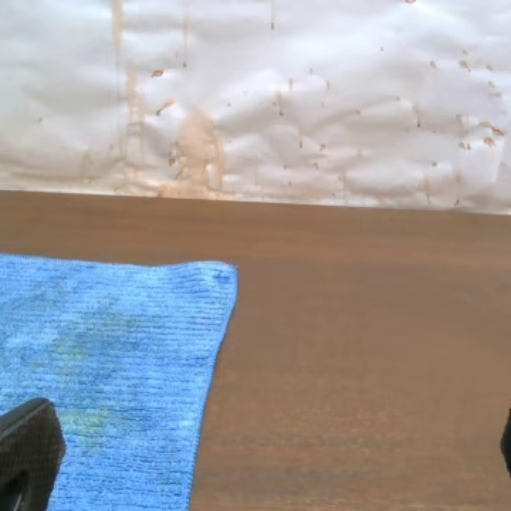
**In a straight line, how far is the cloth seen at (14, 328) from the fingertips? Round it.**
0.35 m

